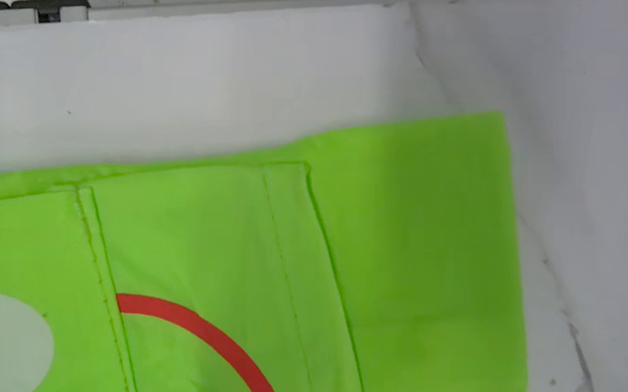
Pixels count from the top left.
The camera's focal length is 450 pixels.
Operator: Give the depth of point (343,270) relative to the camera.
a. 355 mm
b. 167 mm
Robot: b.
Operator: Seen from the camera, which is farther off, the green frog raincoat located at (203,330) or point (518,147)?
a. the green frog raincoat located at (203,330)
b. point (518,147)
Robot: b.
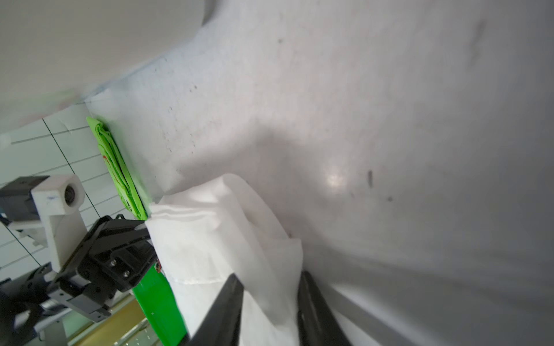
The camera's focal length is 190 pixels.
Operator: Give the depth of the green folded raincoat located at (116,167) relative to the camera.
a. 76 mm
b. 132 mm
c. 228 mm
d. 394 mm
Robot: d.
Operator: Seen from the camera, which is farther off, point (271,112) or point (99,178)?
a. point (99,178)
b. point (271,112)
Robot: a.
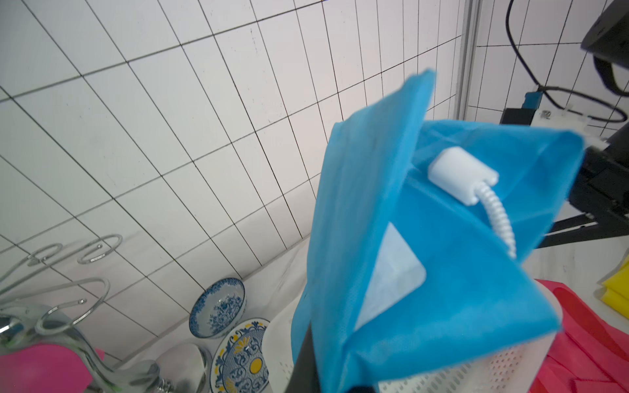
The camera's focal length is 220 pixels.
Operator: Give the depth of the blue-and-white bowl located at (217,308) relative to the camera.
a. 1849 mm
b. 503 mm
c. 964 mm
Robot: b.
Operator: Seen from the camera, which is farther off, point (357,42) or point (438,23)?
a. point (357,42)
b. point (438,23)
Robot: b.
